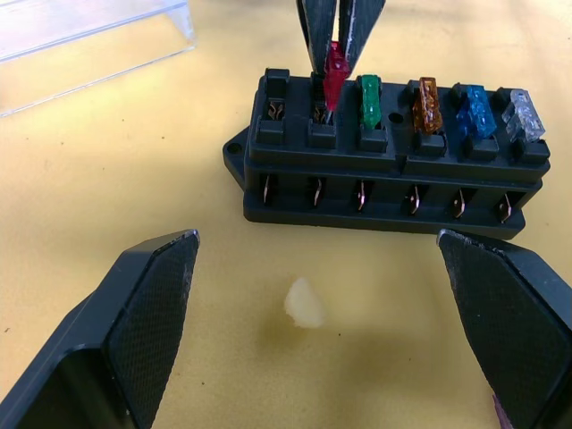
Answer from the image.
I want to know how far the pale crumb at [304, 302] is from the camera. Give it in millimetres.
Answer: About 111 mm.
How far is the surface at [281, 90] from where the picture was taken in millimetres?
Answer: About 114 mm.
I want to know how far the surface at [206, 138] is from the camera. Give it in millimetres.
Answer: About 146 mm.
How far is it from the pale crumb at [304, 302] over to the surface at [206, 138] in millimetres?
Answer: About 78 mm.
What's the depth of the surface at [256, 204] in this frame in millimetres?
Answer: About 114 mm.
